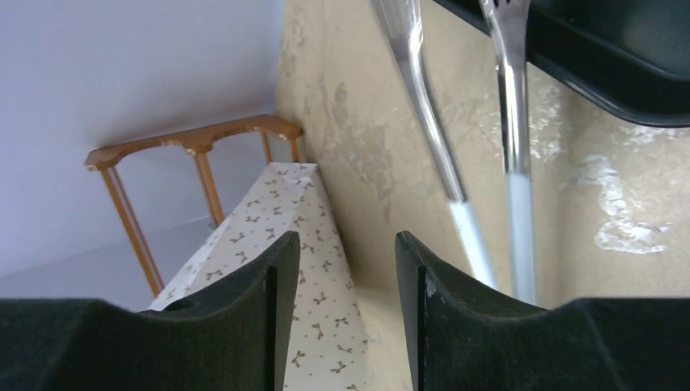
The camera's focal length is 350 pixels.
What is the current distance between the fingertips and the black tray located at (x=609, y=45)? Use inches. Just the number.
6.1
